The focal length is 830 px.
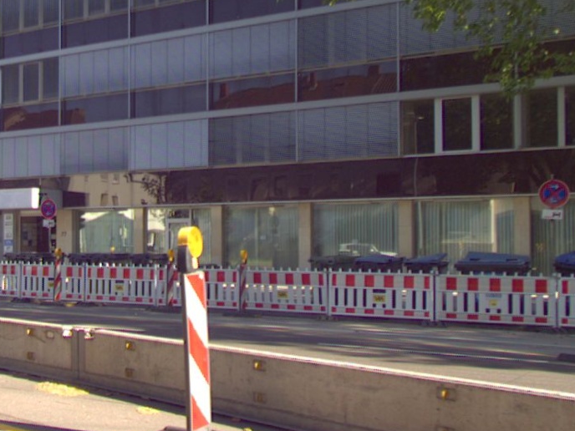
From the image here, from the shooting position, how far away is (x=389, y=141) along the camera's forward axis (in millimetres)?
29464

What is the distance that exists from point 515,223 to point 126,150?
14.6m

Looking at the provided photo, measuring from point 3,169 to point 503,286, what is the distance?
25.2m

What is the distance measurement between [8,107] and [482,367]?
98.6 ft

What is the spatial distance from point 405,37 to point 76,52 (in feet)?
44.9

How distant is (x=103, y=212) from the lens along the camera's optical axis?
113ft

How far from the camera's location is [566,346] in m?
14.4

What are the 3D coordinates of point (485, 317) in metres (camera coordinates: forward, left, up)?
(17.49, -3.73, -1.94)

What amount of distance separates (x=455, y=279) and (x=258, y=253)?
15.3 meters

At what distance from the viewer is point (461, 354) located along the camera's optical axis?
1190cm

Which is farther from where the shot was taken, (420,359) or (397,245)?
(397,245)

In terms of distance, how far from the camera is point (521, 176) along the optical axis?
2818 cm

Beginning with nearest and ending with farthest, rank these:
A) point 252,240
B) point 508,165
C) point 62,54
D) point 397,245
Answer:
point 508,165 → point 397,245 → point 252,240 → point 62,54

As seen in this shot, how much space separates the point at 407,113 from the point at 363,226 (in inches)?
162

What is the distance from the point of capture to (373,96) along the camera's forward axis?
29.8m

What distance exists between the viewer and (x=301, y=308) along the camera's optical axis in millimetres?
18974

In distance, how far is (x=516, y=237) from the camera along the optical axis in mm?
28714

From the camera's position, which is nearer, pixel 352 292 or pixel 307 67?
pixel 352 292

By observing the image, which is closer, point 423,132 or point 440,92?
point 440,92

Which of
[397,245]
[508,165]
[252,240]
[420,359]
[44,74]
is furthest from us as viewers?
[44,74]

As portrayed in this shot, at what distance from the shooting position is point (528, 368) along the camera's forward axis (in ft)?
34.1

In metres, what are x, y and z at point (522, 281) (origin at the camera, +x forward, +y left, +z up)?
(17.31, -4.36, -1.23)

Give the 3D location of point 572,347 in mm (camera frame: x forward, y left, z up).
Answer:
(14341, -4327, -1996)
